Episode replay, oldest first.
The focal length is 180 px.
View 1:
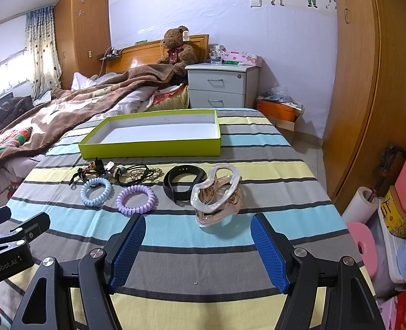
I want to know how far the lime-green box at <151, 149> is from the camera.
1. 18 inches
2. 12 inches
2
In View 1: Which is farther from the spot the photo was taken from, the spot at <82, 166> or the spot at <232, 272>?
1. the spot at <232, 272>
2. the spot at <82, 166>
2
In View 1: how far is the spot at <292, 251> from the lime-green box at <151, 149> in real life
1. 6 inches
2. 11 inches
2
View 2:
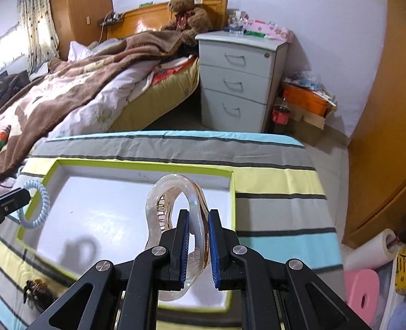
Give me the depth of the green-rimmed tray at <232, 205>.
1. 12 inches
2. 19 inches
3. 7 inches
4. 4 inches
3
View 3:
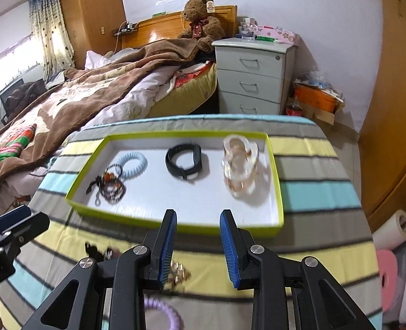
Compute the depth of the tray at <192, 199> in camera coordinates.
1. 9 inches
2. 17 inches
1
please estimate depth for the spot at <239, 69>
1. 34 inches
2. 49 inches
1
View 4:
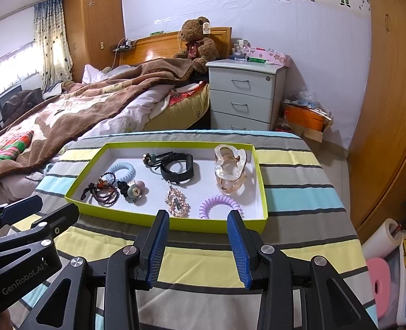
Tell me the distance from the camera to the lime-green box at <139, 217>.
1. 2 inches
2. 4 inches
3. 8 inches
3
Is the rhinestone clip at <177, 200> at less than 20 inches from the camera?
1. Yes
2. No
1
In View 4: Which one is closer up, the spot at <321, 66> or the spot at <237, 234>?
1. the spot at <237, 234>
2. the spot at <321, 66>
1
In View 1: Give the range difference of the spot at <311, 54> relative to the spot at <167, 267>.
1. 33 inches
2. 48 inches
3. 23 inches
1
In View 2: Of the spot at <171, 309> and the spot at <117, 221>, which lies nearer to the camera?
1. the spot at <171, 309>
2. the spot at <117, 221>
1
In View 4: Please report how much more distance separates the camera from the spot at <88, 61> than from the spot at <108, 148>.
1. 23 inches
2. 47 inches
2
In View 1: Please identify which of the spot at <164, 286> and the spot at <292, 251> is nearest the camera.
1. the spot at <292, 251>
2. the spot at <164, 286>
1
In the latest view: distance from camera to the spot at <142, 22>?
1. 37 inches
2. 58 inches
2
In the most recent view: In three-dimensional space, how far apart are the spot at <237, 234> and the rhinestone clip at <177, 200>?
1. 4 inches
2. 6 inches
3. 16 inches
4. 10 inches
2
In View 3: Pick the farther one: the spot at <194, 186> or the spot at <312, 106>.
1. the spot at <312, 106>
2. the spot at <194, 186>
1
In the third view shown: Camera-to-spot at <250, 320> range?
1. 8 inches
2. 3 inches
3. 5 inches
3
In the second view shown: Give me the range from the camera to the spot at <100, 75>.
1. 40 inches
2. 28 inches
2
